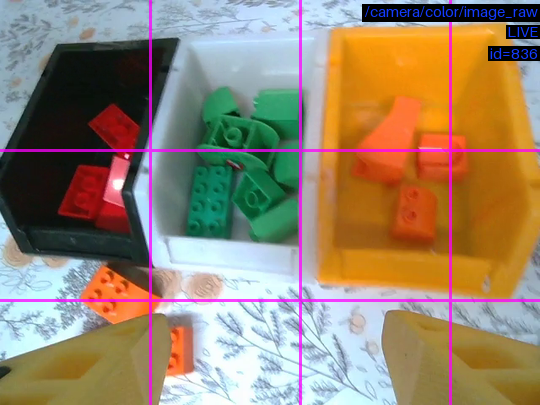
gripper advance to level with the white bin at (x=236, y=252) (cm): 12.1
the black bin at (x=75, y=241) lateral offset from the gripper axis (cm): 15.3 to the left
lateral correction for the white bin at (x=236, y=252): left
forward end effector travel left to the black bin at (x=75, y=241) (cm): 14.9
